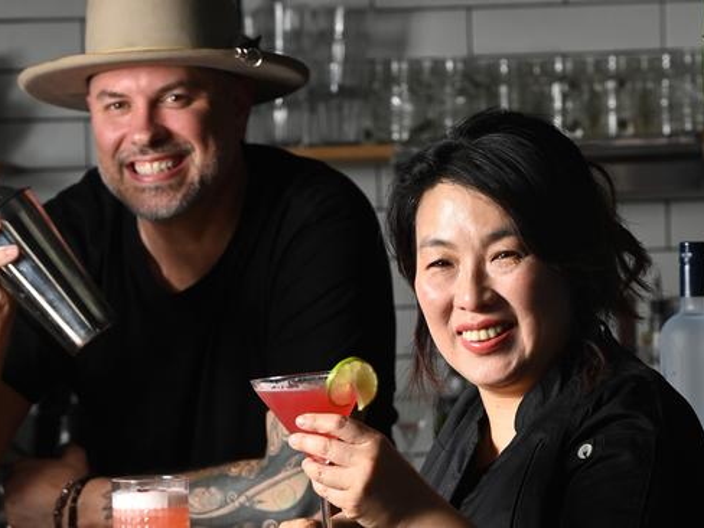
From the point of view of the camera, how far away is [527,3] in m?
4.17

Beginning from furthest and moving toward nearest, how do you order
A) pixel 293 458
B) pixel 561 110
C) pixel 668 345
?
pixel 561 110 → pixel 293 458 → pixel 668 345

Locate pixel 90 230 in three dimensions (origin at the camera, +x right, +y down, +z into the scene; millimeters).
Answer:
(-456, -59, 2854)

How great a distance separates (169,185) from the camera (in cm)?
268

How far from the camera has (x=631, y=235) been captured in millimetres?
1888

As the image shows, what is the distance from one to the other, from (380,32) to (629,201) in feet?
2.50

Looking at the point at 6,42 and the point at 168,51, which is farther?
the point at 6,42

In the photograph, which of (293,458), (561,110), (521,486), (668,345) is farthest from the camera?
(561,110)

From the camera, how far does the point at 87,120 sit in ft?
13.8

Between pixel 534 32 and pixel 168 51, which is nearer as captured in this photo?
pixel 168 51

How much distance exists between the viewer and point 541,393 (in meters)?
1.77

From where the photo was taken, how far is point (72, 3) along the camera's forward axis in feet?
13.8

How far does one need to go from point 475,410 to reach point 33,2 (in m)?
2.57

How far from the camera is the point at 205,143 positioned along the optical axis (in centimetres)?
272

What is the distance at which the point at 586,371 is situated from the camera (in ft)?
5.72

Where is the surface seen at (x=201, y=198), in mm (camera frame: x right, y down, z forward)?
(-250, -109, 2722)

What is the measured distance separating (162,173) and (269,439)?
0.47 meters

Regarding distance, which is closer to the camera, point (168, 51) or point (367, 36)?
point (168, 51)

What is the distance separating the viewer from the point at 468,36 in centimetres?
417

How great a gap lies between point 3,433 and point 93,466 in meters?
0.16

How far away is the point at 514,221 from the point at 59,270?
0.83 metres

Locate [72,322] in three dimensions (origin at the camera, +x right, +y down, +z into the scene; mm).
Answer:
(-392, 82, 2301)

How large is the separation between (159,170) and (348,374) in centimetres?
109
